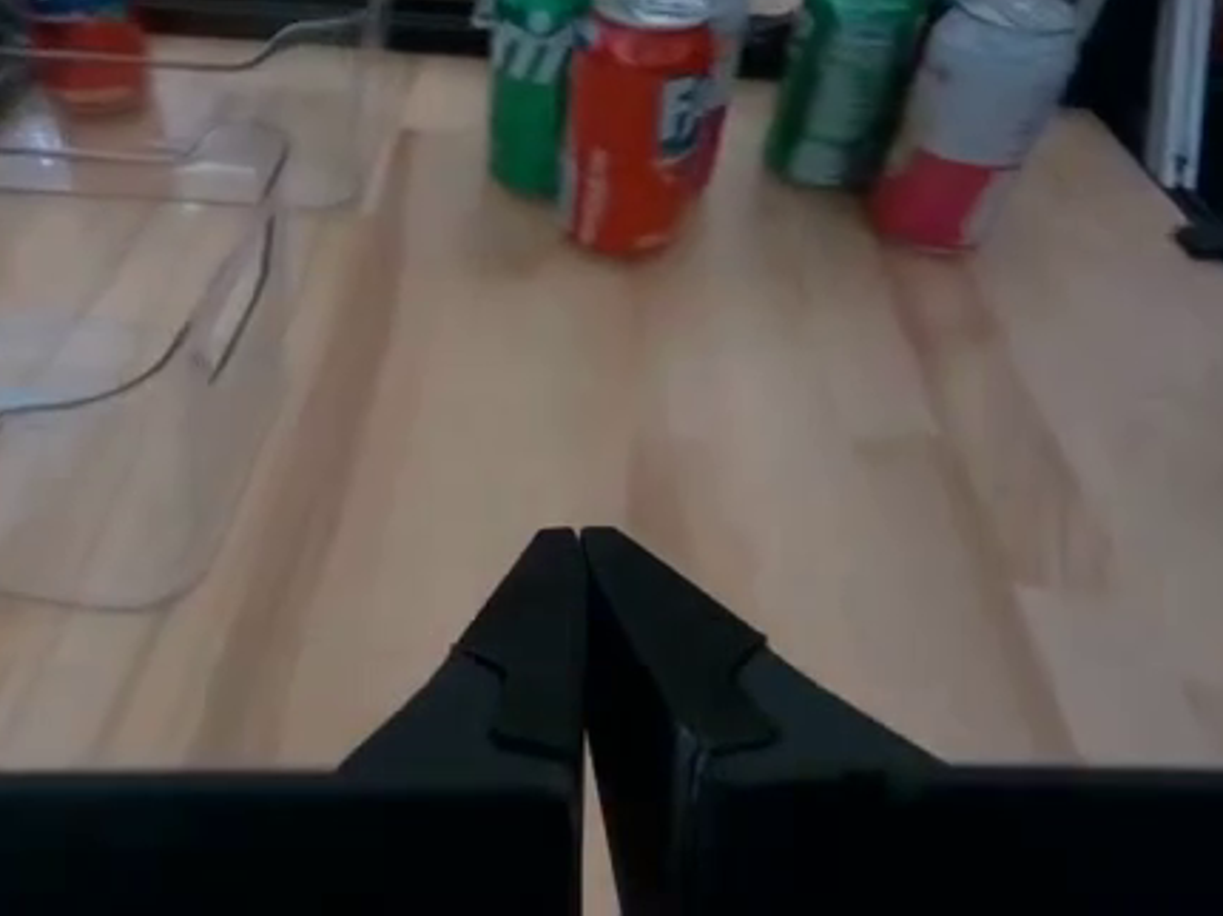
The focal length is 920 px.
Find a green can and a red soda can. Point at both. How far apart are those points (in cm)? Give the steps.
Green can: at (863, 9), depth ~ 46.8 cm
Red soda can: at (641, 66), depth ~ 40.9 cm
Gap across the image ~ 13.5 cm
Depth gap = 46.8 - 40.9 = 5.9 cm
Straight-line distance = sqrt(gap across the image**2 + depth gap**2) = sqrt(13.5**2 + 5.9**2) = 14.7 cm
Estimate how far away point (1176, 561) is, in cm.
35.1
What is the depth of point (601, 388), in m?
0.410
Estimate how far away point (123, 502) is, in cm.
34.9
